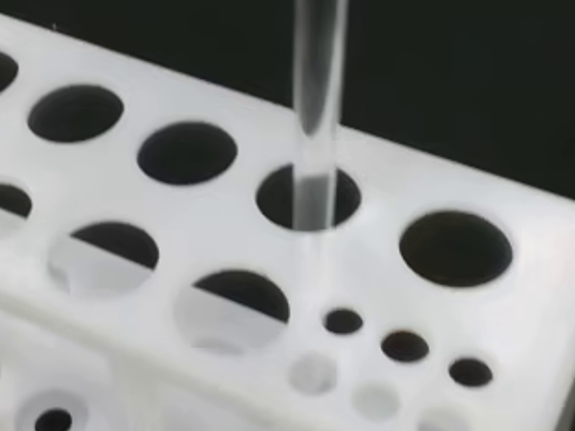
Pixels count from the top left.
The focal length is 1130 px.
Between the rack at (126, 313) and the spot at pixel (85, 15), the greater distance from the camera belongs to the spot at pixel (85, 15).
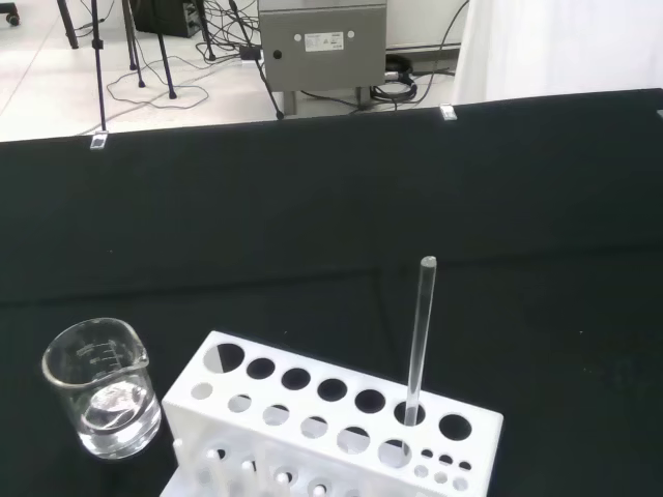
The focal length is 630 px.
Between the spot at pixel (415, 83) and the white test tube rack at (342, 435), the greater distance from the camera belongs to the spot at pixel (415, 83).
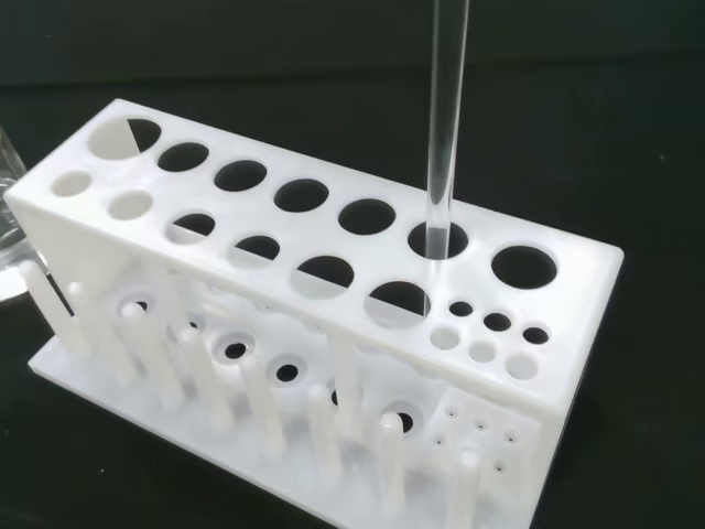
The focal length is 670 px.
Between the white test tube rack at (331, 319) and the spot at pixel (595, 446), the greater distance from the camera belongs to the spot at pixel (595, 446).
